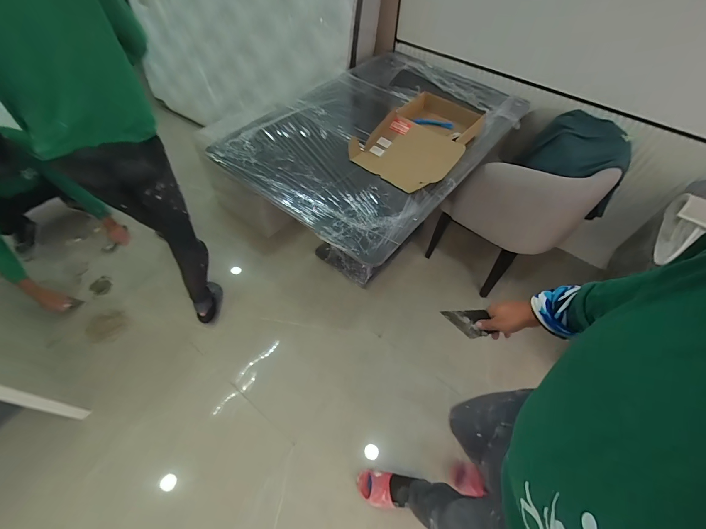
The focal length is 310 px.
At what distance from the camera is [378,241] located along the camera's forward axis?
0.906 meters

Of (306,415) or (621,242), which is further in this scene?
(621,242)

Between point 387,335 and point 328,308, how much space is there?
323 mm

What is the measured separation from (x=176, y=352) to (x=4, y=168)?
1.070 meters

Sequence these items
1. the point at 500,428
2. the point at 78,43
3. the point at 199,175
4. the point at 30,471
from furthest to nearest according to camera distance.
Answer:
the point at 199,175 → the point at 30,471 → the point at 78,43 → the point at 500,428

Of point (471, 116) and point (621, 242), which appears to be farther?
point (621, 242)

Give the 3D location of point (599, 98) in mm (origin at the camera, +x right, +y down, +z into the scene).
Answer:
(1253, -844, 1582)

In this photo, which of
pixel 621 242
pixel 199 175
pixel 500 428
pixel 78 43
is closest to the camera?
pixel 500 428

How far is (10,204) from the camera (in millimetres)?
1715

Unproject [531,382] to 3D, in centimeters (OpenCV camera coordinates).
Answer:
(73.4, 48.7, 128.2)

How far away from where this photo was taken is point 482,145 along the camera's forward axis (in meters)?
1.207

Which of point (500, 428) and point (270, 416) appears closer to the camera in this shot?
point (500, 428)

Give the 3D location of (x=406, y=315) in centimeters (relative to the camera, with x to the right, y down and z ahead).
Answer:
(26.4, 25.3, 154.9)

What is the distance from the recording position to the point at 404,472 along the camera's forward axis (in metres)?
1.235

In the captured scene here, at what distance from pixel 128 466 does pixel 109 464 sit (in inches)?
2.84

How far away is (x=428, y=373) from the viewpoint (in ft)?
4.642

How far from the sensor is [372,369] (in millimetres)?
1440

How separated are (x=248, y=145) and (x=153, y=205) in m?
0.445

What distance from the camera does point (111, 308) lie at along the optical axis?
1.537 meters

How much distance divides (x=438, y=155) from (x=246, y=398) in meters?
1.237

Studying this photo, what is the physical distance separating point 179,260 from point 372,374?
995 millimetres

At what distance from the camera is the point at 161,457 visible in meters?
1.398

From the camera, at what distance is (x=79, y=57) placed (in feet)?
2.820
